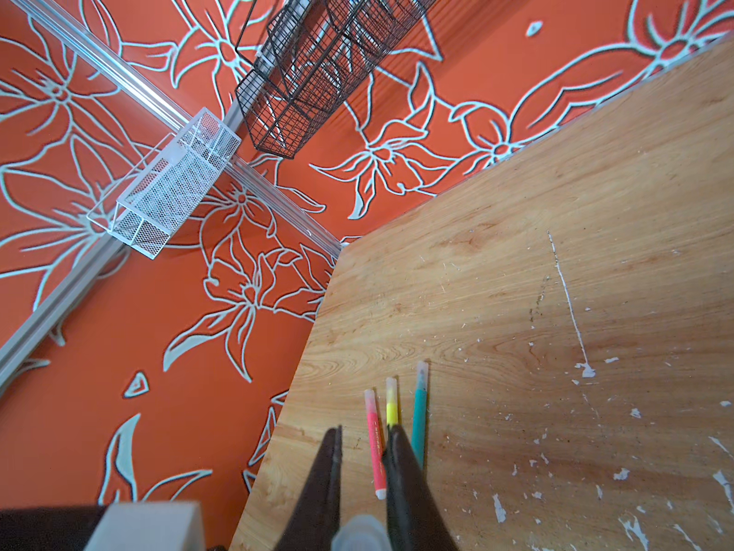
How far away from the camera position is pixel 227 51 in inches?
21.86

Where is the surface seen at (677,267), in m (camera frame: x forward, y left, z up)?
(0.274, -0.274, 0.006)

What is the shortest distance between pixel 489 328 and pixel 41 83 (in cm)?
86.8

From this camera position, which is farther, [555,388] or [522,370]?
[522,370]

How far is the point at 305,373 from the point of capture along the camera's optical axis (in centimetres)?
66.0

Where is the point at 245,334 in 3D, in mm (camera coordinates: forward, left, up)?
(696, 273, -123)

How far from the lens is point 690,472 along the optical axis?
212 mm

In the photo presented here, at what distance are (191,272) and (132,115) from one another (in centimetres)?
34.2

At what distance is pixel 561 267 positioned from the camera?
1.170 ft

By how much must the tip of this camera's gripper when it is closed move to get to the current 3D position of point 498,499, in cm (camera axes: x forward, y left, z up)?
(18.9, -12.1, -14.1)

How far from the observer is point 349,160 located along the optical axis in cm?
67.7

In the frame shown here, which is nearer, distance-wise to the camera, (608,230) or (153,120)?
(608,230)

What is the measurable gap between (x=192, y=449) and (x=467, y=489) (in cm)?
51.6

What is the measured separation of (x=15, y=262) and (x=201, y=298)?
0.900ft

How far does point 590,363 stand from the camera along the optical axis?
28.7 centimetres

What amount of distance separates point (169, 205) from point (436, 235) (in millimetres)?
466

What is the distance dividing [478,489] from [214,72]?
2.476 feet

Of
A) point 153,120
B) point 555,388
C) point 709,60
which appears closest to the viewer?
point 555,388

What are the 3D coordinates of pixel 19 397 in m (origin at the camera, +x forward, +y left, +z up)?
(0.457, 0.513, -0.169)

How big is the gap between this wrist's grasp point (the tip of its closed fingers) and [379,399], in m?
0.386

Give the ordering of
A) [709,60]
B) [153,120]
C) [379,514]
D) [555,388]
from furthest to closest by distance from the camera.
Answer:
[153,120] > [709,60] > [555,388] > [379,514]

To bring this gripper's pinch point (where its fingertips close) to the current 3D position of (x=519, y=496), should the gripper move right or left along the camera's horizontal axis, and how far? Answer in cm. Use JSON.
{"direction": "right", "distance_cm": 13.5}

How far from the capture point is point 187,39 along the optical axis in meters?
0.558

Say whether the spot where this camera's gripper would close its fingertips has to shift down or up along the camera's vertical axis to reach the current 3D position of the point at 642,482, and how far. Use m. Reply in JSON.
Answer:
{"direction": "down", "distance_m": 0.090}

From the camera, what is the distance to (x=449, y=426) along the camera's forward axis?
1.173 feet

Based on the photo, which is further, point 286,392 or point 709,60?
point 286,392

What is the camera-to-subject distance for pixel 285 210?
829 mm
